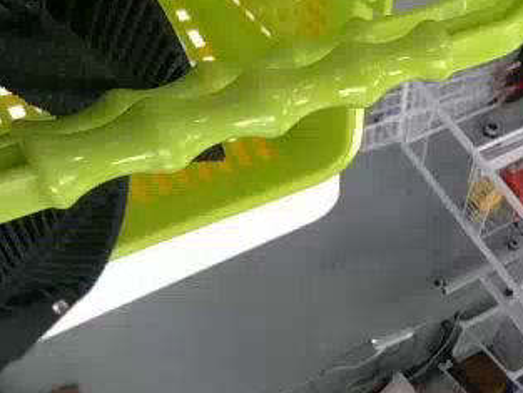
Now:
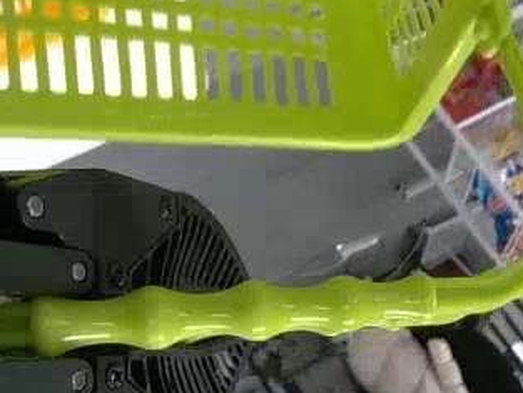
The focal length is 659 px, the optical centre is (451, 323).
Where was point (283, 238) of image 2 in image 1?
[320, 333]
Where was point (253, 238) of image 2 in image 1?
[290, 333]
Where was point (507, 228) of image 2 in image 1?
out of view
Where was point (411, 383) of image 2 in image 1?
out of view
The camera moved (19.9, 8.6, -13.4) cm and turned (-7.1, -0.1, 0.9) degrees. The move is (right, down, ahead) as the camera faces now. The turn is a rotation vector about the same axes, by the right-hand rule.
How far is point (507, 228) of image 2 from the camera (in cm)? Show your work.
In image 1: out of view, so can't triangulate
Depth by eye ≈ 172.7 cm
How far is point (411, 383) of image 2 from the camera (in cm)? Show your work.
In image 1: out of view, so can't triangulate
Depth by eye ≈ 342.5 cm
